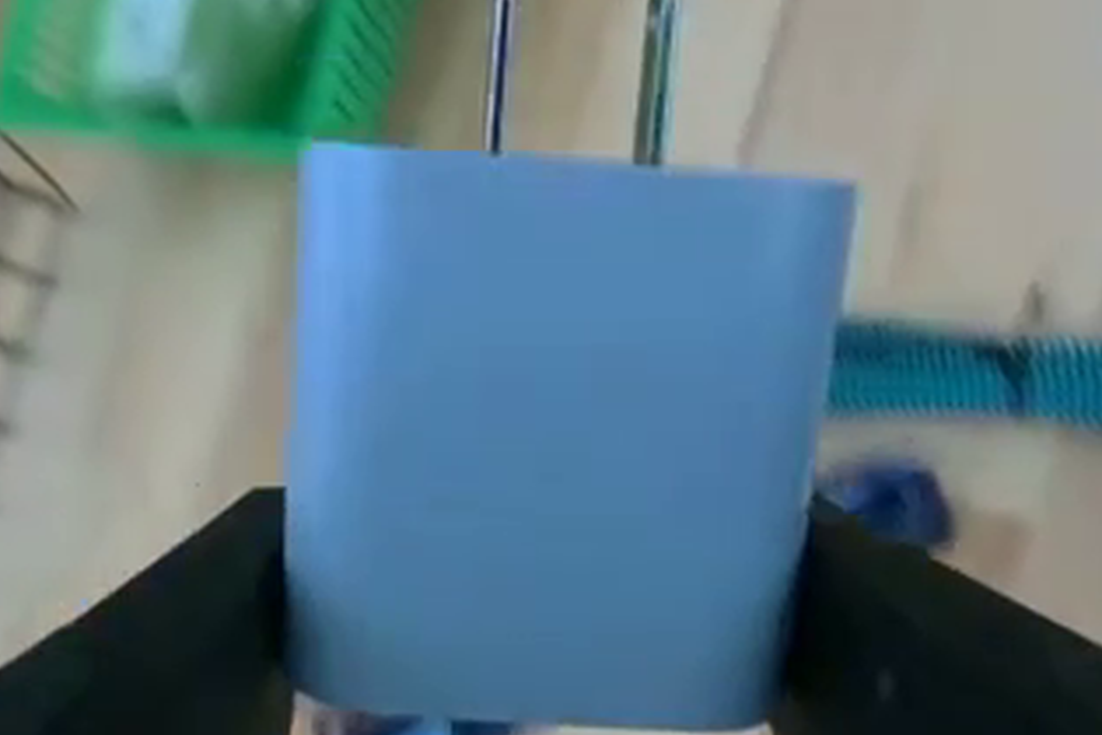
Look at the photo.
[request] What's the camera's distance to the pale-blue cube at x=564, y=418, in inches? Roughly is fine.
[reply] Approx. 3in
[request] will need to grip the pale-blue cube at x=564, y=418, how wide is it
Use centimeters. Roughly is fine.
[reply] Approx. 4cm
